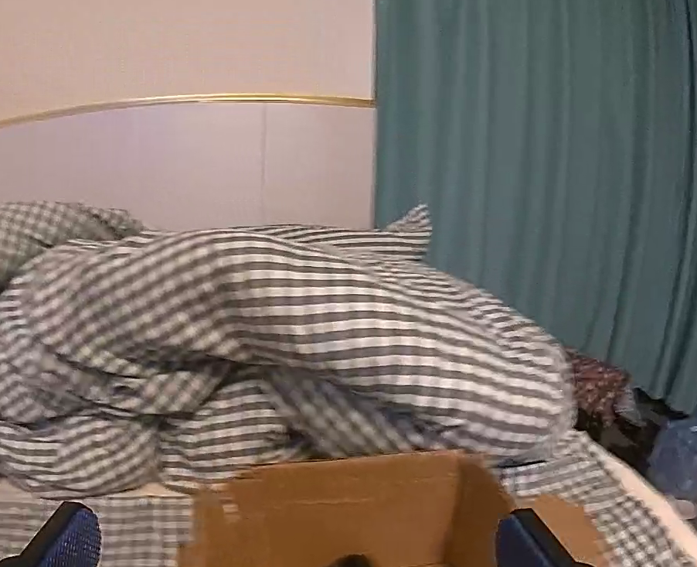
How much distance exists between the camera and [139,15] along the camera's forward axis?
113.2 centimetres

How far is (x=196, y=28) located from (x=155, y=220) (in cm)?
58.8

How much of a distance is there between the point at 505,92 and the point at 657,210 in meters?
0.96

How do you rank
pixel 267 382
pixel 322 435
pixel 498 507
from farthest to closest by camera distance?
pixel 267 382
pixel 322 435
pixel 498 507

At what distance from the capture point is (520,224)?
172.8cm

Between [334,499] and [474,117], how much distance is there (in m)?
1.46

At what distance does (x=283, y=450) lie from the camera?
55.9 centimetres

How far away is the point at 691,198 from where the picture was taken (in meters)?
1.83

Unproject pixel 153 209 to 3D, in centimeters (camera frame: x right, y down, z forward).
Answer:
(-55.5, -23.1, 129.7)

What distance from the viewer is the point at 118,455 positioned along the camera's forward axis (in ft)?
1.71

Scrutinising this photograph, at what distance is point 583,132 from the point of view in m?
1.69

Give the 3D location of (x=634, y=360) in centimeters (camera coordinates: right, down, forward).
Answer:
(144.4, 31.3, 206.8)

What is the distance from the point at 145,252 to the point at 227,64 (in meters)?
0.97

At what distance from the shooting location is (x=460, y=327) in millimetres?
477

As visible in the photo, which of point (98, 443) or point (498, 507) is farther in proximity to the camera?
point (98, 443)

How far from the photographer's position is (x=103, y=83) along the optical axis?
3.796 feet

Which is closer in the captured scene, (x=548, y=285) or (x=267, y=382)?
(x=267, y=382)

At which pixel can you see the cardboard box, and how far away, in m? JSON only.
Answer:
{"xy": [345, 524], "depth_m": 0.403}
